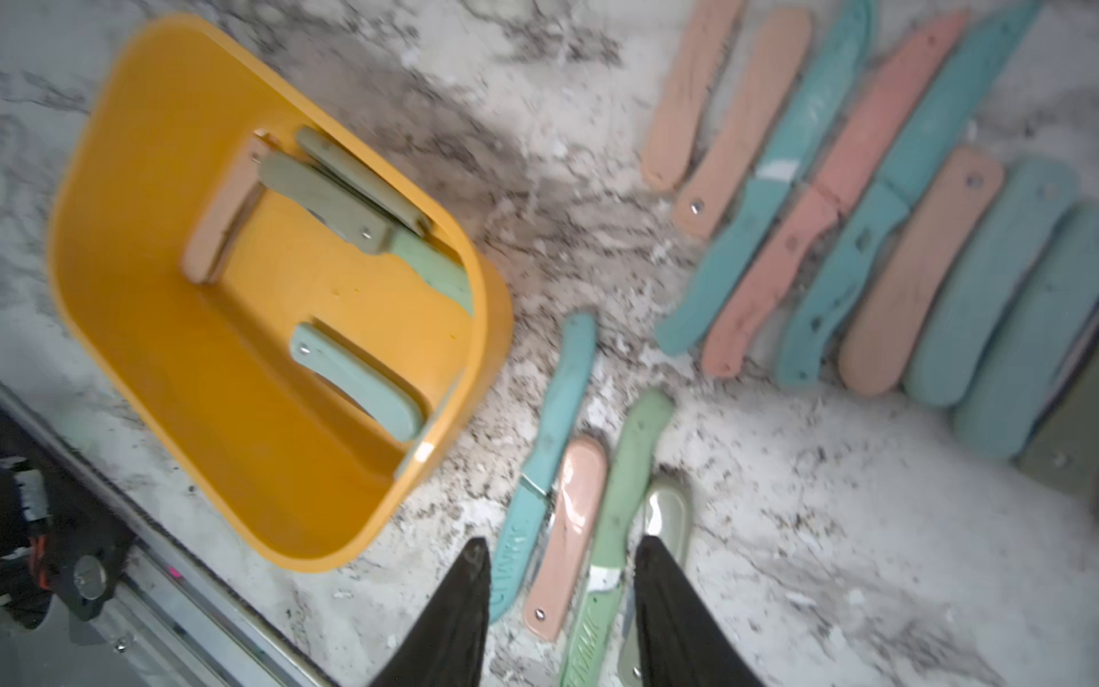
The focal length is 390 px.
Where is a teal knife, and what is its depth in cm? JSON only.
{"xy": [830, 79], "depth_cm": 16.3}
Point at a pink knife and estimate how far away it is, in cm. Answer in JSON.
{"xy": [902, 79], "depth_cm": 16.0}
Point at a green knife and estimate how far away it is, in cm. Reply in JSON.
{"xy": [650, 413], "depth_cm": 18.3}
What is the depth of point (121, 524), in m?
0.275
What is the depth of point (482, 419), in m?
0.213
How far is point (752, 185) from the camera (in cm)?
17.2
